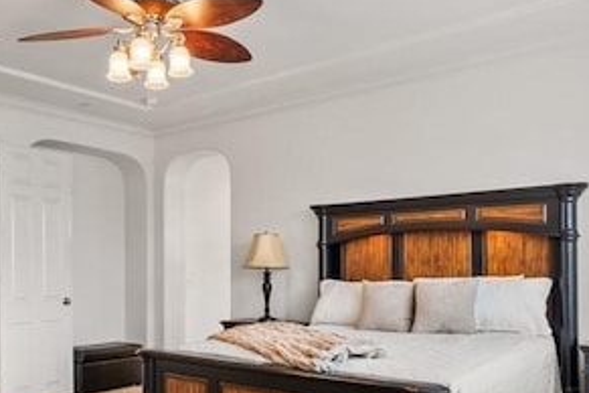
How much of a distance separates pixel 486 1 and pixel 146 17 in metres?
2.06

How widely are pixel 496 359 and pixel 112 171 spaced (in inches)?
195

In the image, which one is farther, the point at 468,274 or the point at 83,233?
the point at 83,233

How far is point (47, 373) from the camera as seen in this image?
5469mm

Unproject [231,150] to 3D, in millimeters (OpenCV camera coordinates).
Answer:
(-631, -434, 6269)

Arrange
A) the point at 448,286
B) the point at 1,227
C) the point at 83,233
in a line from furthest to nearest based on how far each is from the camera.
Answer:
the point at 83,233 → the point at 1,227 → the point at 448,286

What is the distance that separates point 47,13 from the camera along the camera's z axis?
3.73 meters

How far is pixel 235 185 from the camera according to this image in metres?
6.20

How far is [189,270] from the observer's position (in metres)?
7.51

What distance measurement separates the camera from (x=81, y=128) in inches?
241

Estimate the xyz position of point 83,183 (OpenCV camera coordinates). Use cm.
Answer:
(-229, -15, 671)

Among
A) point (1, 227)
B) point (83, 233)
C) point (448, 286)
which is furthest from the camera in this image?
point (83, 233)

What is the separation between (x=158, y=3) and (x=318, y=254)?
3031 millimetres

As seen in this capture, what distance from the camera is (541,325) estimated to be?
4.15 metres

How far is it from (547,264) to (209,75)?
2798 mm

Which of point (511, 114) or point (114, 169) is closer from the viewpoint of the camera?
point (511, 114)

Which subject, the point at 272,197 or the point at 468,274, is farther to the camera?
the point at 272,197

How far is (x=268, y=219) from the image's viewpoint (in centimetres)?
594

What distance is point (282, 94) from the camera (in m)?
5.62

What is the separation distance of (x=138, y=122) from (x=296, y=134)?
1.73m

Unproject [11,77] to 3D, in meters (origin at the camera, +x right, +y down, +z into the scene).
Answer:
(-2.22, -0.94, 4.84)

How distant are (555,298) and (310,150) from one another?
2.31m

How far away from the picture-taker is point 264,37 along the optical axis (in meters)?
4.40
